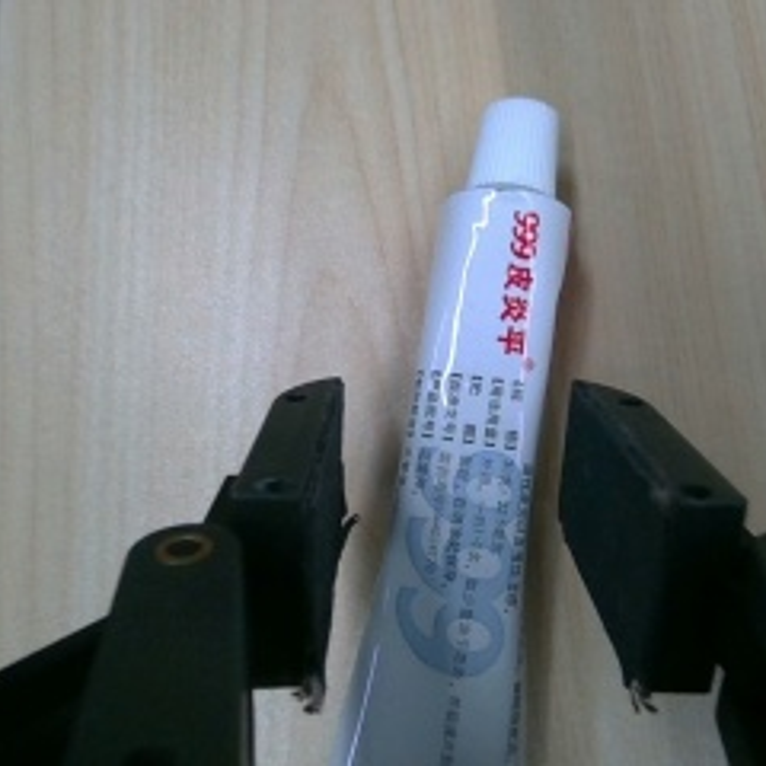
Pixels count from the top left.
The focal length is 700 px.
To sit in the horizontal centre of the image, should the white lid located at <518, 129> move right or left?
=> Left
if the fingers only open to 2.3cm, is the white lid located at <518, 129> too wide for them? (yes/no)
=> No
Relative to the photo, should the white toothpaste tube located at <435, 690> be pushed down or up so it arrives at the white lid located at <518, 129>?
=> Up
